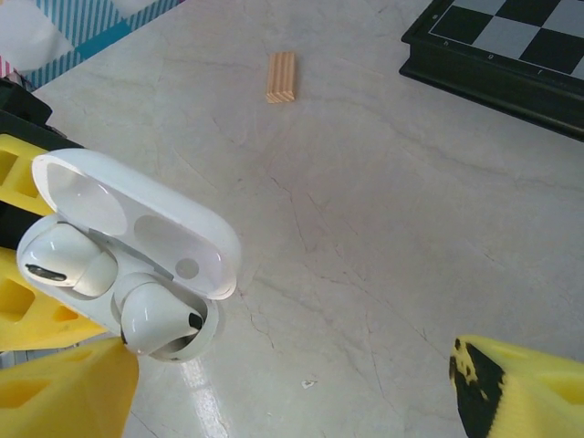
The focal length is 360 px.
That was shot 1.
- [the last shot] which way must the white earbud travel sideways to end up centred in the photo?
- Right.
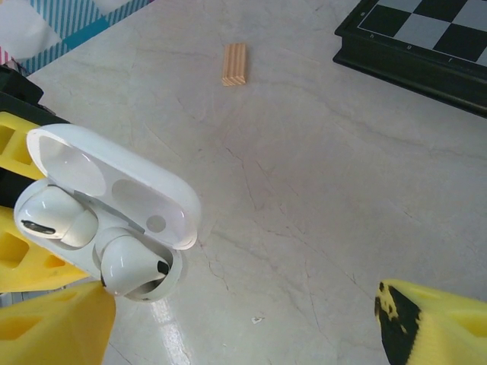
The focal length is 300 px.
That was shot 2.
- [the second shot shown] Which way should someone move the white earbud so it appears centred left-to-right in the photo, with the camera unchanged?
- Right.
